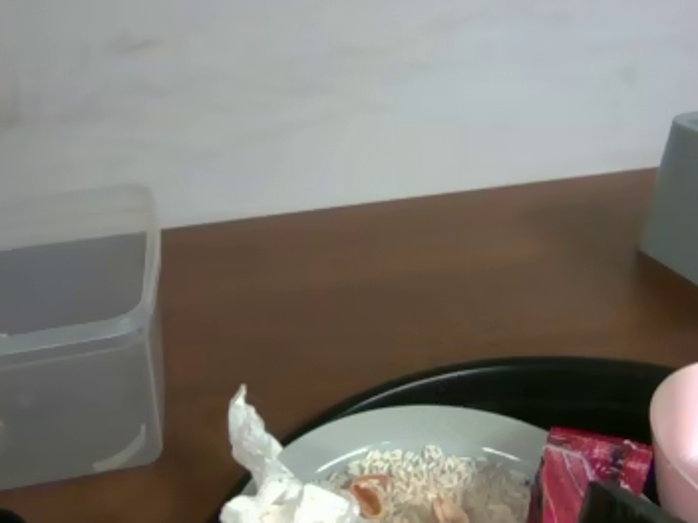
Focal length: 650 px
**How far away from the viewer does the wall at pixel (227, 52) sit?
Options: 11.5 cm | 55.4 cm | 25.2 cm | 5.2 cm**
55.4 cm

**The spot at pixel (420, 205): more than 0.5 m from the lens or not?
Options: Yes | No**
Yes

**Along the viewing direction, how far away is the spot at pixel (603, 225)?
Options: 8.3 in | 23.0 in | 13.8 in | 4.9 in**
23.0 in

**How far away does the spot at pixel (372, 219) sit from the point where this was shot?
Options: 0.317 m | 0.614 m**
0.614 m

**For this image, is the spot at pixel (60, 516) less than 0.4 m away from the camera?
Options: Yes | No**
Yes

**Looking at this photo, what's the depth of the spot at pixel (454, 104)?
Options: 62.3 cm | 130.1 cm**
62.3 cm

